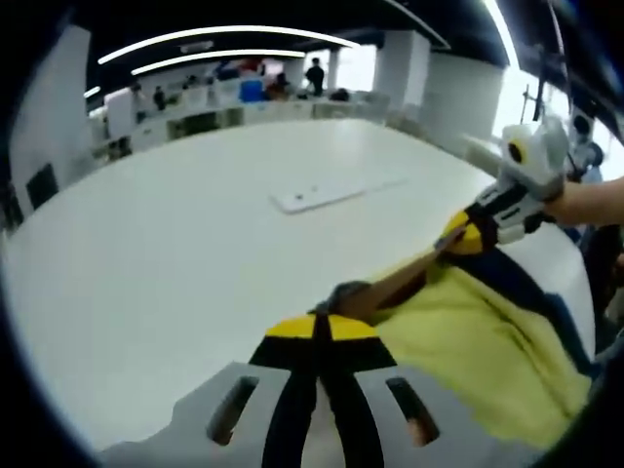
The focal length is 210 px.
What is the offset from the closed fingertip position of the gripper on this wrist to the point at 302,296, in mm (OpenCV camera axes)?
(-12, 7, 41)

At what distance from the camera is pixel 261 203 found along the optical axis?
0.271 metres

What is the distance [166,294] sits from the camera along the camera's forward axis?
5.63 inches

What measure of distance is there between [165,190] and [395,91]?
4.396 m

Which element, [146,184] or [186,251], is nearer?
[186,251]

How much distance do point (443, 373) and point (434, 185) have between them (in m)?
0.369

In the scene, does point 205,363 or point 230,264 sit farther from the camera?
point 230,264

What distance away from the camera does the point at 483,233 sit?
161 mm

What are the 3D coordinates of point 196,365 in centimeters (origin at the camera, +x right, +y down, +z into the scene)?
(-8.8, 9.8, 10.3)

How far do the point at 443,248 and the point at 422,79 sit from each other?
4.703 metres

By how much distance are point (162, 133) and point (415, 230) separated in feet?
6.783

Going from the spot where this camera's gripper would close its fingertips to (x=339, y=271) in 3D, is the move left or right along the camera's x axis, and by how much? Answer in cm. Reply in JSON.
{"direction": "right", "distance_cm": 2.1}

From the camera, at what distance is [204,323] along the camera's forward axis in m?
0.132

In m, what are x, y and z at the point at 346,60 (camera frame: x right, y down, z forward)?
(0.810, -5.083, 4.793)

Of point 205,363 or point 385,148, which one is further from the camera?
point 385,148

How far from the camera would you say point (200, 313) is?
137 mm

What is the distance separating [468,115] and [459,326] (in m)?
5.009

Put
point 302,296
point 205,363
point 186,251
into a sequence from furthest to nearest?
1. point 186,251
2. point 302,296
3. point 205,363

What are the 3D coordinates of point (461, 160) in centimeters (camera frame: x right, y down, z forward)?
(54.1, -25.7, 62.9)

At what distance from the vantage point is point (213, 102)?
1.597m

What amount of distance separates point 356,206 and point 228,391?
26.5 cm

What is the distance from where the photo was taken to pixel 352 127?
2.519ft

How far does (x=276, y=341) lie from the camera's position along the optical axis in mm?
75

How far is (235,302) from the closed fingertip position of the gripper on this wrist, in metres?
0.073

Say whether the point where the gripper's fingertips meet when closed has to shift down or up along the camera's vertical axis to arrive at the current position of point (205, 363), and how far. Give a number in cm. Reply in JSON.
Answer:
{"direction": "down", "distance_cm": 4.5}

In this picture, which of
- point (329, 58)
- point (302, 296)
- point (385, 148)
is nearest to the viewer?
point (302, 296)

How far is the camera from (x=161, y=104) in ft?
11.624
